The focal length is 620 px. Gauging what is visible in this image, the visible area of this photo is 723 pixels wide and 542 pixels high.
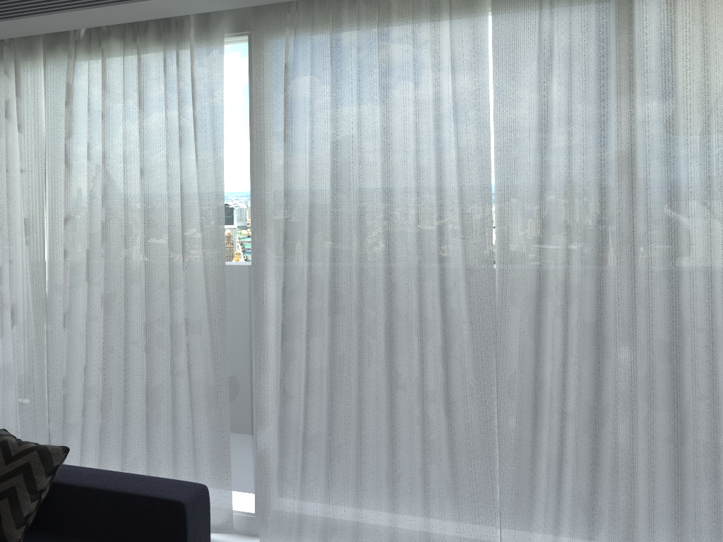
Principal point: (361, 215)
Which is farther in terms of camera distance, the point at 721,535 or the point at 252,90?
the point at 252,90

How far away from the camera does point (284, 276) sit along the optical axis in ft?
9.28

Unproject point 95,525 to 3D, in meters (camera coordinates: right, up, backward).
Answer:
(-1.06, -1.24, -2.49)

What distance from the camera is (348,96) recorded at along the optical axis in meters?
2.81

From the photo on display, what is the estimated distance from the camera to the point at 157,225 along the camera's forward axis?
3.18 meters

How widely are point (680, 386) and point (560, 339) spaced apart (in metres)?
0.46

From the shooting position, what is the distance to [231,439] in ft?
10.4

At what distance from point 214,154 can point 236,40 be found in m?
0.60

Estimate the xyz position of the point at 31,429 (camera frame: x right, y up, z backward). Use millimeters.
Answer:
(-1815, -1178, -3429)

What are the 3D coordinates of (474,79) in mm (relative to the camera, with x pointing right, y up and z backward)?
(474, 569, -2608)

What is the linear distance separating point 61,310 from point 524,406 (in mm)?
2459

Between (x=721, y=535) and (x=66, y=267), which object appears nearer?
(x=721, y=535)

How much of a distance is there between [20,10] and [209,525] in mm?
2419

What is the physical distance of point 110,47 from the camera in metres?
3.22

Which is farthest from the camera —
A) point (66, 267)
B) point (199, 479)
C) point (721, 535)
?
point (66, 267)

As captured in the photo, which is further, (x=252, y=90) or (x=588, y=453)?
(x=252, y=90)

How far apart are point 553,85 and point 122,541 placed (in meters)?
2.49

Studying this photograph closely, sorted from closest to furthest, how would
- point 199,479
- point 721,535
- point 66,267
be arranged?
point 721,535
point 199,479
point 66,267

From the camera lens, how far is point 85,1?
277 centimetres

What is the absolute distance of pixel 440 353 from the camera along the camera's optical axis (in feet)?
8.73

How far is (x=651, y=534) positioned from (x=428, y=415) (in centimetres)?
96

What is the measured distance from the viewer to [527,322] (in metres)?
2.57

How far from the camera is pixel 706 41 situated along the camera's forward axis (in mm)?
2331
